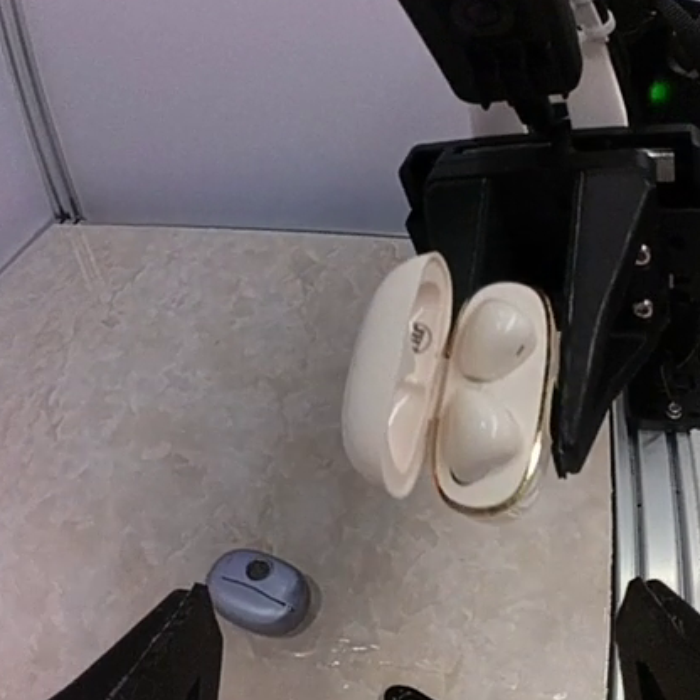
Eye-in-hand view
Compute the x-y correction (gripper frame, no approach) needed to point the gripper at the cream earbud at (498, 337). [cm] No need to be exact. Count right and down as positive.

(2, -3)

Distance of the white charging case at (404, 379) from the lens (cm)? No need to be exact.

12

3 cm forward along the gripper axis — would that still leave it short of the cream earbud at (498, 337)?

yep

